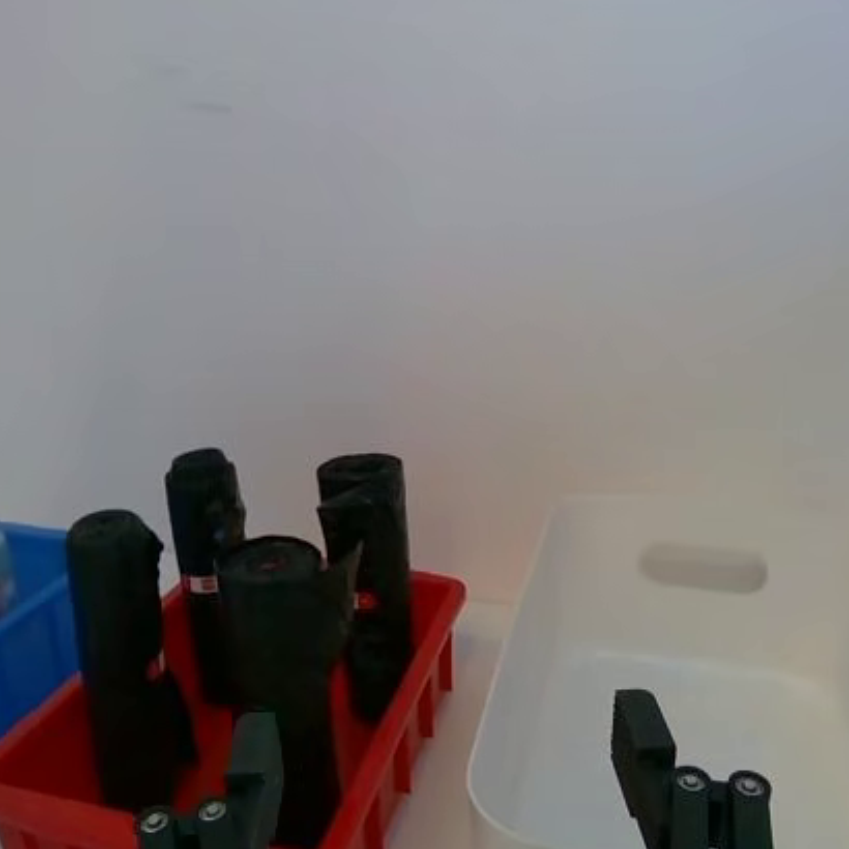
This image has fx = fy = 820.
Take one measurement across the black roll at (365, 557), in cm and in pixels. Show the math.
Physical span ≈ 15.6 cm
Endpoints: (358, 454), (376, 718)
Apparent span = √((376 - 358)² + (718 - 454)²) = 265 px
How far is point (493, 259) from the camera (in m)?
0.53
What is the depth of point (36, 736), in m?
0.39
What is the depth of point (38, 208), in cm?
61.1
